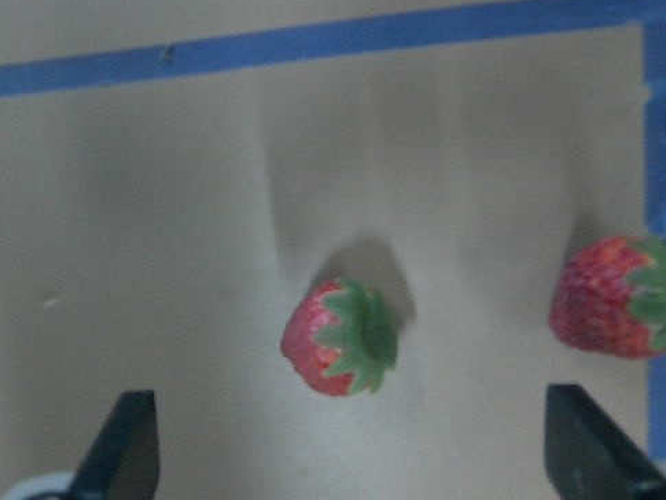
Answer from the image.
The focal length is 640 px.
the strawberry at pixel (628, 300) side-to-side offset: 7 centimetres right.
